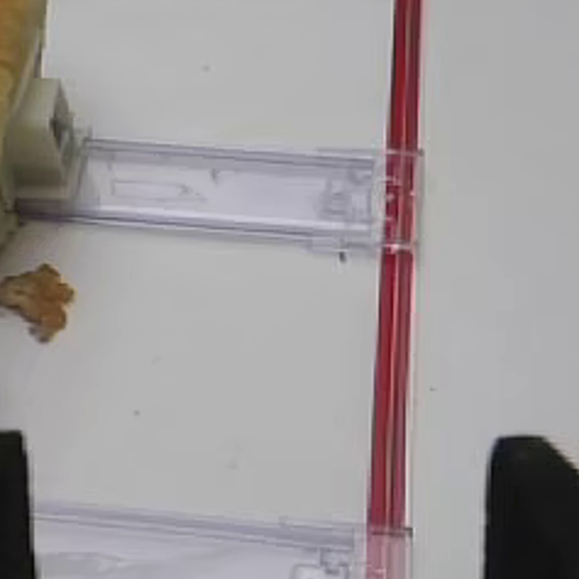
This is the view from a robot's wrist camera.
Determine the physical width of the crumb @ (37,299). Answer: 2.4 cm.
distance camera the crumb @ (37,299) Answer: 36.8 cm.
